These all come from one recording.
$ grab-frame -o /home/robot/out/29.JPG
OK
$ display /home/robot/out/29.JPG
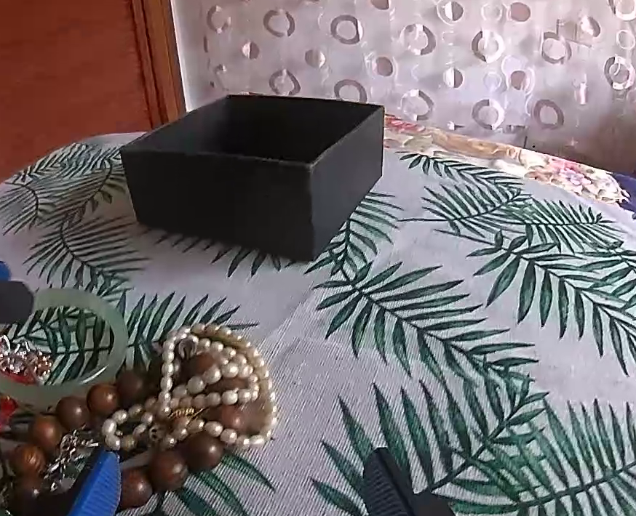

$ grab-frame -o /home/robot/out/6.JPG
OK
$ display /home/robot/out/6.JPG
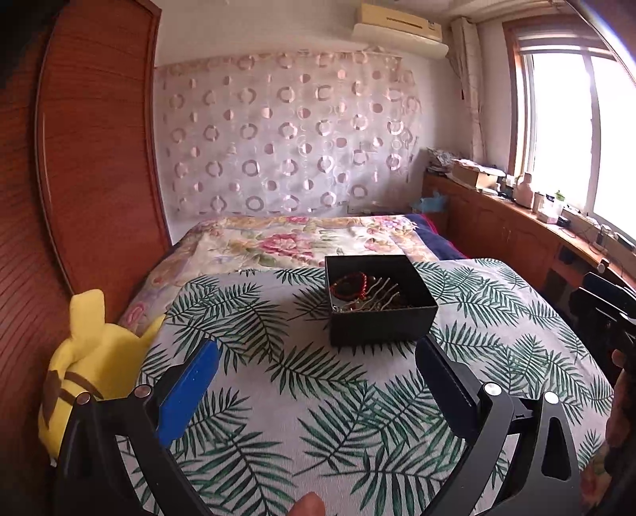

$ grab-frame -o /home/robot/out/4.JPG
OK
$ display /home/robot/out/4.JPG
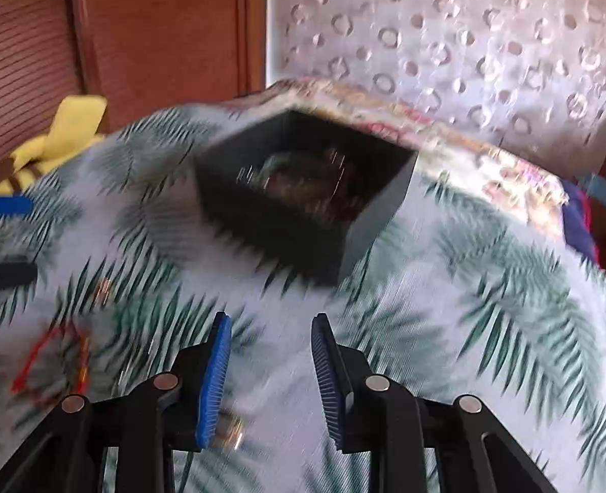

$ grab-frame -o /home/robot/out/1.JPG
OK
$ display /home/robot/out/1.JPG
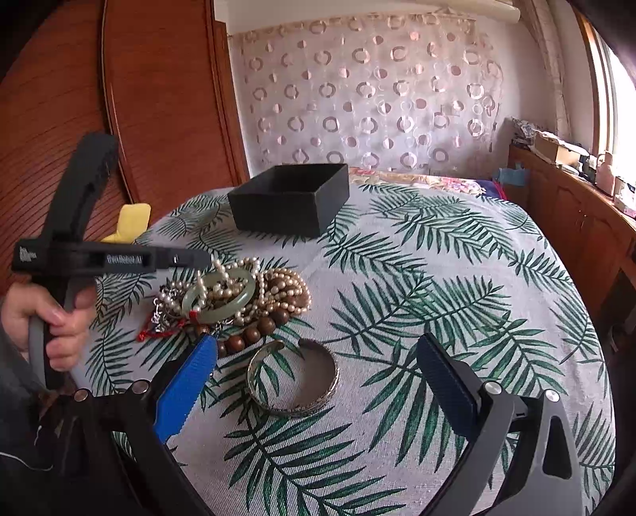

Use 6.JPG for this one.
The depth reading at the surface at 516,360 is 234 millimetres.
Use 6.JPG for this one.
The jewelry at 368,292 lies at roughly 326 millimetres from the camera.
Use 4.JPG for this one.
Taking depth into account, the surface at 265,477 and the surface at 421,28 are 2098 millimetres apart.
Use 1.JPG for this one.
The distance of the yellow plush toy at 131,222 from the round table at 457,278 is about 774 millimetres.
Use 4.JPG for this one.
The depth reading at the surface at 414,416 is 65 millimetres.
